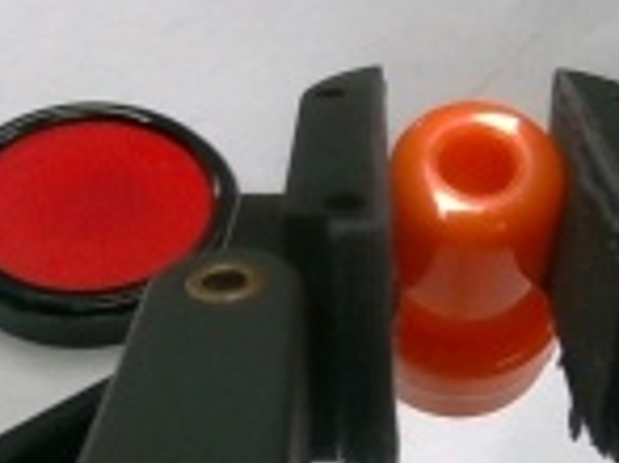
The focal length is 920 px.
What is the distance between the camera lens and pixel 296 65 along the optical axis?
284 millimetres

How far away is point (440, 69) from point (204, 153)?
0.10 metres

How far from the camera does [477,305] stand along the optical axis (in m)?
0.10

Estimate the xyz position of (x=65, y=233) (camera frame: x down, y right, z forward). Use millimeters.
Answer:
(1, -54, 213)

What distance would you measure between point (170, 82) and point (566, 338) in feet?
0.64

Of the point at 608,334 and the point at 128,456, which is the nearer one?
the point at 128,456

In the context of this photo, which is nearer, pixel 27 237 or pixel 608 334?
pixel 608 334

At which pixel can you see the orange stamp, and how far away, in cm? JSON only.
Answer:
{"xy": [477, 250], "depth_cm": 9.8}

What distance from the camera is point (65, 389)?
0.20 metres

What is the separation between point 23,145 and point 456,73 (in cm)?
13.4

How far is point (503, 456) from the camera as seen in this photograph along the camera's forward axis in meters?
0.20

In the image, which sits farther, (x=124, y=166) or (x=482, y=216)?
(x=124, y=166)

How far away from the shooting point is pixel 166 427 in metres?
0.06

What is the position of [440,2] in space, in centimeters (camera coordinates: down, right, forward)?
(-8.0, 4.6, 31.7)

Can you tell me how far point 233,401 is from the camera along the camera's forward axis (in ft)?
0.21

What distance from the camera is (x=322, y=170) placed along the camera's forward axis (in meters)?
0.09

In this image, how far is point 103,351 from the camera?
8.18 inches
